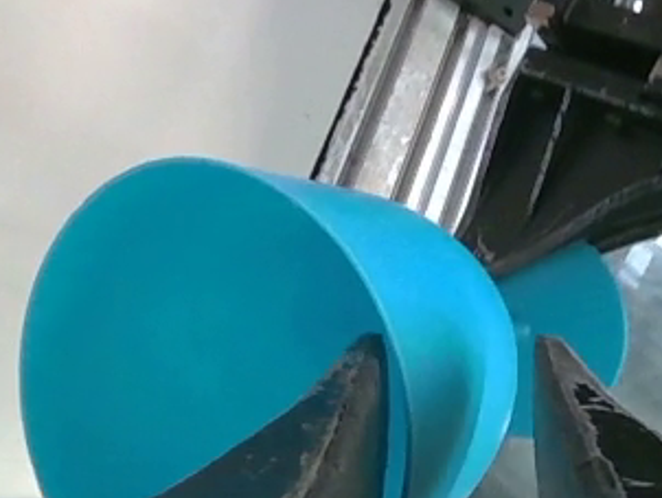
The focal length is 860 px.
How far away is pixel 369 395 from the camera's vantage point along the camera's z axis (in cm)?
11.8

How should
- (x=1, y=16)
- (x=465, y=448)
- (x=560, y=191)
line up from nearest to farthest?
(x=465, y=448) < (x=560, y=191) < (x=1, y=16)

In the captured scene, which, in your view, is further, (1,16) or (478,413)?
(1,16)

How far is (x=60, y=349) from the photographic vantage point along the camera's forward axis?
0.166 metres

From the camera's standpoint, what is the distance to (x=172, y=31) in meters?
0.421

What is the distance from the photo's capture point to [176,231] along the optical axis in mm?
165

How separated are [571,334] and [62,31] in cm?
26.4

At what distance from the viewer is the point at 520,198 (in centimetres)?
28.1

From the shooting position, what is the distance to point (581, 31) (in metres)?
0.261

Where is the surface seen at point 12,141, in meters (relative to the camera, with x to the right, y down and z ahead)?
(-0.131, -0.045, 0.381)

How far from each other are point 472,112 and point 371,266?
0.358m

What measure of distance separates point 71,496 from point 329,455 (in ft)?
0.283

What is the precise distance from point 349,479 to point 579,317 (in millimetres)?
195

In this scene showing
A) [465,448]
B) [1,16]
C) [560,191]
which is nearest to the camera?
[465,448]

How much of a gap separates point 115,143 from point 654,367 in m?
0.333

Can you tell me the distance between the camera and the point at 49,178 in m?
0.384

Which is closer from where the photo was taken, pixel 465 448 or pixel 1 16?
pixel 465 448

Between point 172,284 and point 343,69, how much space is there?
30.6cm

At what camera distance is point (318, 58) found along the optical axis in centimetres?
45.1

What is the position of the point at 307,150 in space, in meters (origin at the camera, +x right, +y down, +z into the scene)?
(-0.010, -0.050, 0.437)

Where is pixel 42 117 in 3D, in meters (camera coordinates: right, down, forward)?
(-0.121, -0.056, 0.389)

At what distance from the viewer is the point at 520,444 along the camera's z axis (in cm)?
44.7
